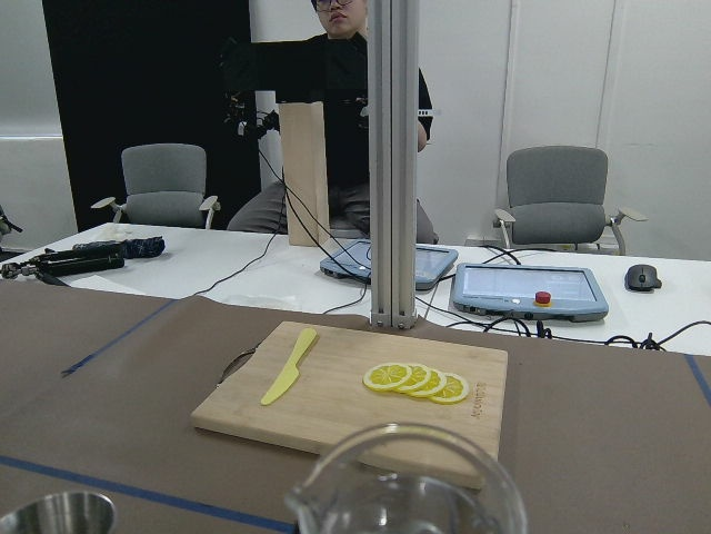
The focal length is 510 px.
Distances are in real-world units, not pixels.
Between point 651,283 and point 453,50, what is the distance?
1650 mm

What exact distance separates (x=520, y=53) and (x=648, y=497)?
2.233 meters

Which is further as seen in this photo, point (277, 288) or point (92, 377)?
point (277, 288)

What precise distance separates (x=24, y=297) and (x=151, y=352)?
372 millimetres

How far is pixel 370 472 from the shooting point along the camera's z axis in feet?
1.643

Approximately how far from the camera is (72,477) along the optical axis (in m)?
0.513

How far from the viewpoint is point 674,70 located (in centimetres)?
219.1

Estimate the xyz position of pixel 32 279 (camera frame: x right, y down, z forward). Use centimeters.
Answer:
(-78.9, 3.5, 124.7)

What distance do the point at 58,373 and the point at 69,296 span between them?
0.930 ft

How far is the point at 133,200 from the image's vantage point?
267.3 cm

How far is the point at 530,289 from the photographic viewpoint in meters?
1.082

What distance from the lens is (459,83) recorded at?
2.432 m

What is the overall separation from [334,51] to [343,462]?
3.436ft

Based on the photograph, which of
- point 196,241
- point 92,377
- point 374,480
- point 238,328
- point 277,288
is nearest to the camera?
point 374,480

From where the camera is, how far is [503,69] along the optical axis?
2357 mm

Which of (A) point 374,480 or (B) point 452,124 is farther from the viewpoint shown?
(B) point 452,124

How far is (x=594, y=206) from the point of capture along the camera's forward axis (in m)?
2.272

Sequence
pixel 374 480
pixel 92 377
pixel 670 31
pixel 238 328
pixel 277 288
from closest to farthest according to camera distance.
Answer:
1. pixel 374 480
2. pixel 92 377
3. pixel 238 328
4. pixel 277 288
5. pixel 670 31

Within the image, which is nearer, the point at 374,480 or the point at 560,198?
the point at 374,480

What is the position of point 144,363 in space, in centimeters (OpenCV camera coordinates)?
(-29.4, 13.6, 71.3)

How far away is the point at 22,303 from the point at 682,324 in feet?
4.015

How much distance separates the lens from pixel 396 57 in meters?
0.639

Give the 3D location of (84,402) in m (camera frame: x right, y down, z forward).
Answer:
(-0.335, 0.168, 0.631)
